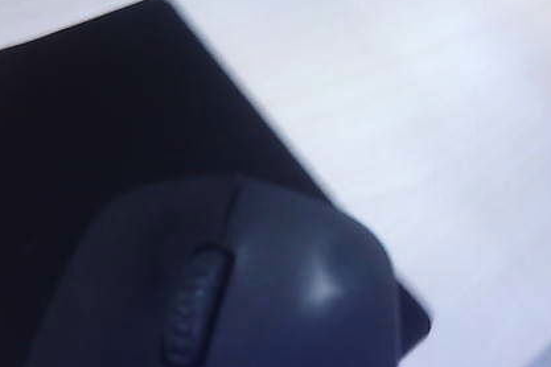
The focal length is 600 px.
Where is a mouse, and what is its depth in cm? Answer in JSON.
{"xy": [217, 349], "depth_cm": 8.4}
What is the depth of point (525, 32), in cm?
38.9
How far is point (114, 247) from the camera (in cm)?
10.1
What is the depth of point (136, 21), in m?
0.314
